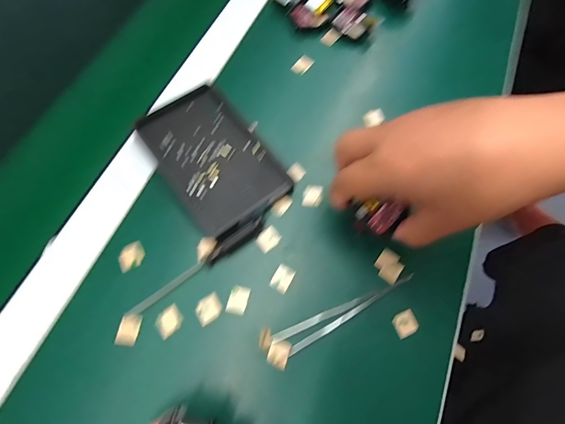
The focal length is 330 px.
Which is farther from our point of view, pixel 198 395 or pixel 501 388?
pixel 501 388

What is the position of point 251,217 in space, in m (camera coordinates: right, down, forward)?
(-0.027, 0.005, 0.284)

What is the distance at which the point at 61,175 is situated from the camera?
1.327ft

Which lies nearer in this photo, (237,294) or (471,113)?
(471,113)

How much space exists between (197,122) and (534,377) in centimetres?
45.8

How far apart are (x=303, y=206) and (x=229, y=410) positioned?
0.175 metres

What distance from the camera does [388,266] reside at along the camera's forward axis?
286 millimetres

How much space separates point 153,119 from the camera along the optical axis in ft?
1.011

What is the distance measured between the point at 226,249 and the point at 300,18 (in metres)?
0.289

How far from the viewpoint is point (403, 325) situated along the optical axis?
0.271 m

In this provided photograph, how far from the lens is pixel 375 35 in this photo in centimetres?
40.5

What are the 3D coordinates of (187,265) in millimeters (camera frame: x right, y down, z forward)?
(-87, 49, 301)

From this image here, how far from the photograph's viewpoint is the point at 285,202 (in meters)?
0.302

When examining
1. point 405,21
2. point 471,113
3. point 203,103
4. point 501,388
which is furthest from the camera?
point 405,21

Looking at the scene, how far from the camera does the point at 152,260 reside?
29.3 centimetres

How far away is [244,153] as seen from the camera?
30.8cm

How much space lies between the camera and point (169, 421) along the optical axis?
0.186 meters

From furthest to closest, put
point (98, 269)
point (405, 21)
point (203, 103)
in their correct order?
point (405, 21), point (203, 103), point (98, 269)

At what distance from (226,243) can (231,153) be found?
8.6cm

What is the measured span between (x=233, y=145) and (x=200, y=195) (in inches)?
2.25

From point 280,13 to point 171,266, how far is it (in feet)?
1.008

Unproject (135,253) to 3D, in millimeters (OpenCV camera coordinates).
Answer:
(-123, 35, 277)

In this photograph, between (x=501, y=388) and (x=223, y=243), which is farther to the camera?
(x=501, y=388)
